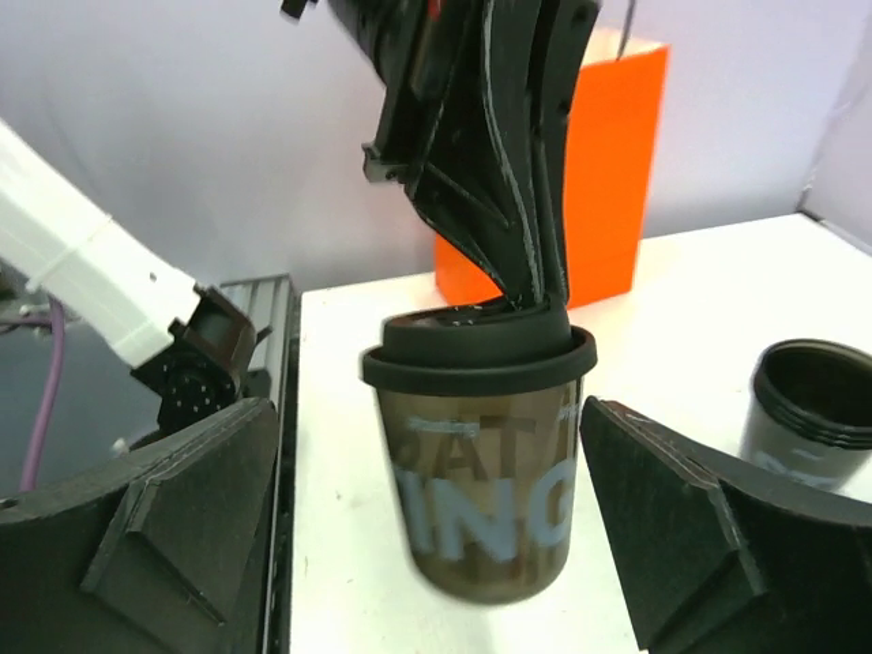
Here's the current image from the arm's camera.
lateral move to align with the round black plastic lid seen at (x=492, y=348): right 2.2 cm
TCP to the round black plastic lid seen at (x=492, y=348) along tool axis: 2.4 cm
